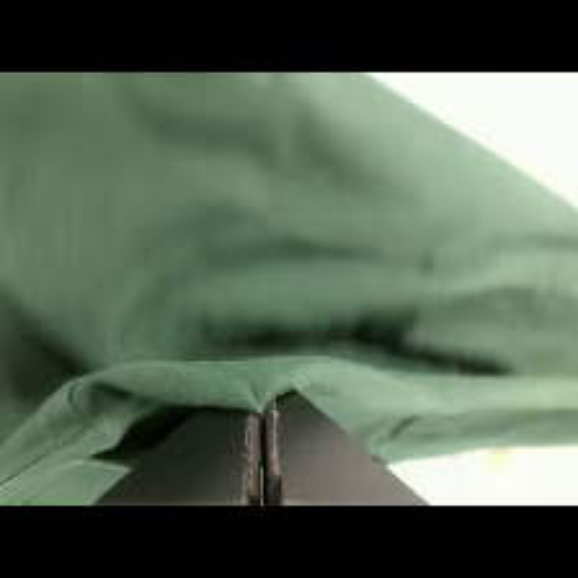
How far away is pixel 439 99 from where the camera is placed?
1.062 ft

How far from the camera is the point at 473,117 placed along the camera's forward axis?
1.124 ft

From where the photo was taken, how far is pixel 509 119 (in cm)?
36.1
